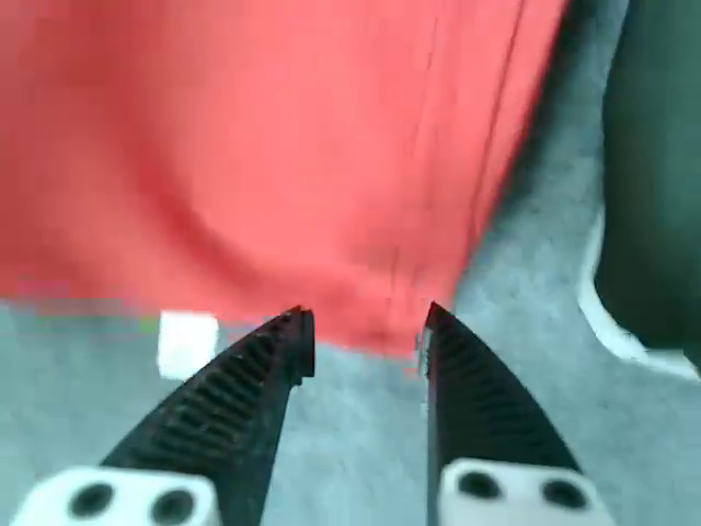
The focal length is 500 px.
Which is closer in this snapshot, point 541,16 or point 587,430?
point 541,16

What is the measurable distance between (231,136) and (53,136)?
5.2 cm

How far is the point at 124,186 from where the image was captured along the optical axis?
15.4cm

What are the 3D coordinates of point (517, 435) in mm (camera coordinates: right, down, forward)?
(31, 32, 90)

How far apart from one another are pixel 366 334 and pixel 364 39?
0.287 feet

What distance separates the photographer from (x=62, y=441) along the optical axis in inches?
7.45

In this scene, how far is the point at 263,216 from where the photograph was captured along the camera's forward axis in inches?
6.14

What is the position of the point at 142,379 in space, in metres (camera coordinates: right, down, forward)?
(-0.071, 0.044, 0.177)

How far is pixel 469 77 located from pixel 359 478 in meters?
0.143

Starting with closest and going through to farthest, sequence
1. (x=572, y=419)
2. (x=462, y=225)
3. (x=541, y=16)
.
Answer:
(x=541, y=16) < (x=462, y=225) < (x=572, y=419)

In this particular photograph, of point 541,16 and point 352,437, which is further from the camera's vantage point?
point 352,437

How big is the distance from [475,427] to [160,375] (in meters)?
0.123

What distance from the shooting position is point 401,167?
145mm

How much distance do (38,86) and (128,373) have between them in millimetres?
97

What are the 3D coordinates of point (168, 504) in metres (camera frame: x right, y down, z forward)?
(-0.026, 0.036, 0.073)

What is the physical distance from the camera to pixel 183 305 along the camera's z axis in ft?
0.542

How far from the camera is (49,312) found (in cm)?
17.1

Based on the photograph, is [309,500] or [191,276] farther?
[309,500]

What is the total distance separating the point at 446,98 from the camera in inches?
5.41

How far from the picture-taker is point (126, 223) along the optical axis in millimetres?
156

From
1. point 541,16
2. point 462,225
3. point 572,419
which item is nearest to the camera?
point 541,16

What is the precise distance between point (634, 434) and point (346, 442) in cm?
10.0

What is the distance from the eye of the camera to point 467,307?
16.1 cm
